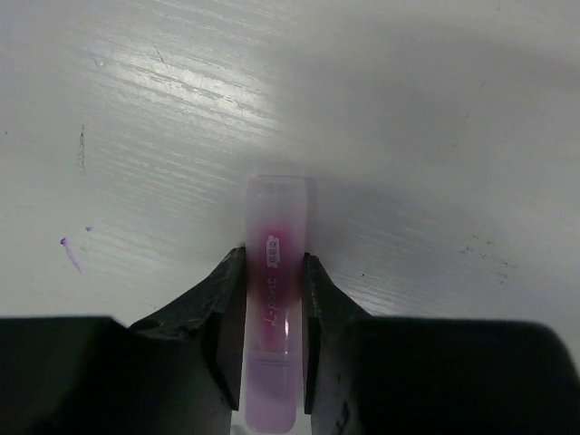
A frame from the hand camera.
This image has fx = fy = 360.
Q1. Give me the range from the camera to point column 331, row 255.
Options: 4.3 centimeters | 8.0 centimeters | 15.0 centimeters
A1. 15.0 centimeters

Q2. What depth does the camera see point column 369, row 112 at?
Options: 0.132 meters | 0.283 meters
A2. 0.132 meters

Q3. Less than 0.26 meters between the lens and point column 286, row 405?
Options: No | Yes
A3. Yes

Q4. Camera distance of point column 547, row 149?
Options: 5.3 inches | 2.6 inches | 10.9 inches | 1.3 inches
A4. 5.3 inches

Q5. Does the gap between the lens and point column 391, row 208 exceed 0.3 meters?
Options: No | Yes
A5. No

